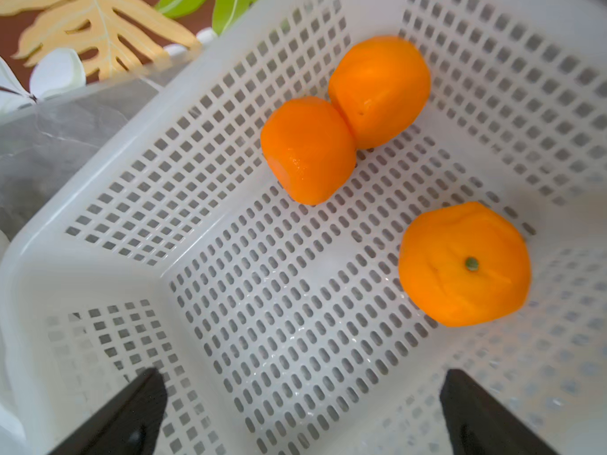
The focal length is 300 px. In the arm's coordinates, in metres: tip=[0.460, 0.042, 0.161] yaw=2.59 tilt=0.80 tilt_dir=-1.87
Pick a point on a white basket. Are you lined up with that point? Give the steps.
White basket: at (14, 272)
Spot straight below the gripper: (349, 345)
Offset right in the image ≈ -0.199 m
Offset up in the image ≈ 0.042 m
Image right, in the arm's axes = (cos(yaw), sin(yaw)) = (cos(2.59), sin(2.59)) = (-0.852, 0.524)
Image up, in the arm's axes = (-sin(yaw), cos(yaw)) = (-0.524, -0.852)
Move = offset right × image right + offset up × image up = -0.199 × (-0.852, 0.524) + 0.042 × (-0.524, -0.852) = (0.148, -0.140) m
Target = tip + move = (0.460, 0.042) + (0.148, -0.140) = (0.608, -0.098) m
Length of the move = √(0.148² + (-0.140)²) = 0.204 m
Lined up (within 0.02 m)? 0.204 ≥ 0.02, so no
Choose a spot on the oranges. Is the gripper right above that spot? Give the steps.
Oranges: at (465, 263)
Spot straight below the gripper: (349, 345)
Offset right in the image ≈ 0.075 m
Offset up in the image ≈ 0.048 m
Image right, in the arm's axes = (cos(yaw), sin(yaw)) = (cos(2.59), sin(2.59)) = (-0.852, 0.524)
Image up, in the arm's axes = (-sin(yaw), cos(yaw)) = (-0.524, -0.852)
Move = offset right × image right + offset up × image up = 0.075 × (-0.852, 0.524) + 0.048 × (-0.524, -0.852) = (-0.089, -0.002) m
Target = tip + move = (0.460, 0.042) + (-0.089, -0.002) = (0.371, 0.040) m
Length of the move = √((-0.089)² + (-0.002)²) = 0.089 m
Lined up (within 0.02 m)? 0.089 ≥ 0.02, so no
